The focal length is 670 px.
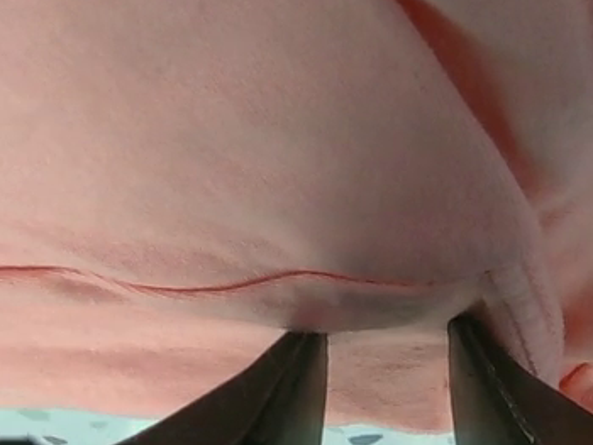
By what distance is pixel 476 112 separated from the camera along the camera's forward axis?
99mm

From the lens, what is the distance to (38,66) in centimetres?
10.6

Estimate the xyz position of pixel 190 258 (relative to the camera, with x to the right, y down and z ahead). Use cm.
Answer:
(-2.0, 0.7, 13.5)

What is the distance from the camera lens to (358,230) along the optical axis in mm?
118

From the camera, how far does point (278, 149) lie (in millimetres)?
110

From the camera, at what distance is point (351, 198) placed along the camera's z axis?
4.46 inches

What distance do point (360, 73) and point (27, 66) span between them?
0.163 feet

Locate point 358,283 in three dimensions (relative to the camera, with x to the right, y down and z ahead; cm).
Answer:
(1.2, 1.2, 12.8)

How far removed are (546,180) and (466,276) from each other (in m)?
0.026

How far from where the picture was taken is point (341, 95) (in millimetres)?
100

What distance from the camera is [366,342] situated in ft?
0.462

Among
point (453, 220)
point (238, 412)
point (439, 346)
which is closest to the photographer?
point (238, 412)

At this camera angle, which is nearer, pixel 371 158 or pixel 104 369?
pixel 371 158

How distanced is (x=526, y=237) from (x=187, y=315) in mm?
75

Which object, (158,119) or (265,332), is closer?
(158,119)

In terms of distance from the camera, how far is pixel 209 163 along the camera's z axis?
0.115 meters

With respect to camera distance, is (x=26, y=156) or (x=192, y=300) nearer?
(x=26, y=156)

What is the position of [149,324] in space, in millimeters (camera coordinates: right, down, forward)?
(-32, 23, 155)

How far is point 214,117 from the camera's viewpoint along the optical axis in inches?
4.24

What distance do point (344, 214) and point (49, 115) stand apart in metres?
0.050

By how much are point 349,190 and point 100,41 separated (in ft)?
0.143

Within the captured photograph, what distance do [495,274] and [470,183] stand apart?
0.073 ft

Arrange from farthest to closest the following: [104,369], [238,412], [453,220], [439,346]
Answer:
1. [104,369]
2. [439,346]
3. [453,220]
4. [238,412]
